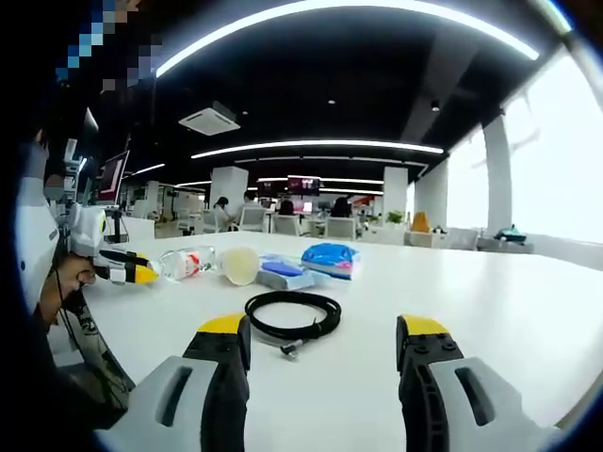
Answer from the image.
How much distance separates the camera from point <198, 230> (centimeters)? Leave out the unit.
387.2
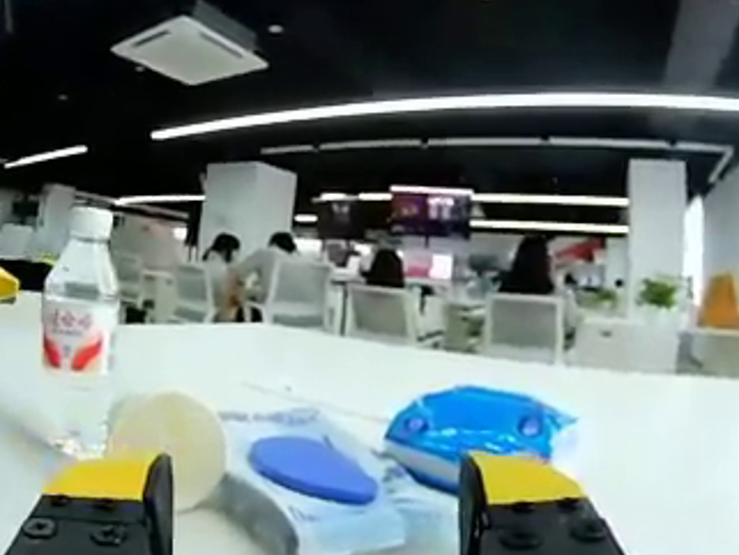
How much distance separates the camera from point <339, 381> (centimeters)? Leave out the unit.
70.9
